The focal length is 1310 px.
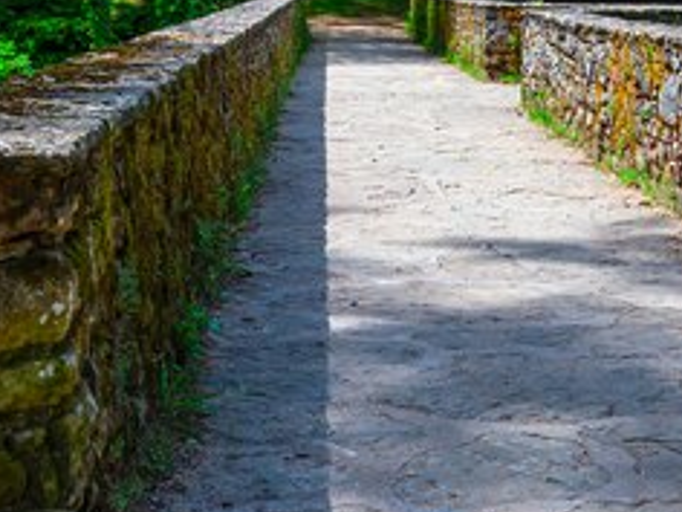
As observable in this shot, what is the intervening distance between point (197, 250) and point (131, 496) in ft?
7.55

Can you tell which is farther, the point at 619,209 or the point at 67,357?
the point at 619,209

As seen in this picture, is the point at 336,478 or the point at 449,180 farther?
the point at 449,180

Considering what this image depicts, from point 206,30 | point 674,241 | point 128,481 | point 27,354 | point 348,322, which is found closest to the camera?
point 27,354

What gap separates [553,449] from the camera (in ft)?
13.0

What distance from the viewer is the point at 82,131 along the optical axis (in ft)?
10.4

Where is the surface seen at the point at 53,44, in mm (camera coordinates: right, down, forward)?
(-4678, -3470, 21869)

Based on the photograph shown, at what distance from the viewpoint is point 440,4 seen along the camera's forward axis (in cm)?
2100

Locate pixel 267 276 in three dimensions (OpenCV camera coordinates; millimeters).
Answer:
(-343, 92, 6305)

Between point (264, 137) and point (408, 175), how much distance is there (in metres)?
1.92

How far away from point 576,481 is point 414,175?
5.50 m

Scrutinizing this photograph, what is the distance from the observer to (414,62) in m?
19.4

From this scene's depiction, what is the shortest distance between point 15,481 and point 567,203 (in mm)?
5619

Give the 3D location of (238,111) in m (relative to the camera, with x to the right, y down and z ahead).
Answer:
(-0.65, -0.93, 8.44)

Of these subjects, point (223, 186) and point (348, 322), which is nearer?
point (348, 322)

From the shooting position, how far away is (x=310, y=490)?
3.73 metres

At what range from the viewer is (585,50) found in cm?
1014

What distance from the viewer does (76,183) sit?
2.96 metres

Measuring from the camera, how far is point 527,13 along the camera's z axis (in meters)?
13.4

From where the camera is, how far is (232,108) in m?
7.99

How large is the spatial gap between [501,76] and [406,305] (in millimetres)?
10815

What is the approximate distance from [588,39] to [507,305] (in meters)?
4.95

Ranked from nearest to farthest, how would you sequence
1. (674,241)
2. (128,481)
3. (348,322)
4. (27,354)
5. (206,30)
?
(27,354), (128,481), (348,322), (674,241), (206,30)
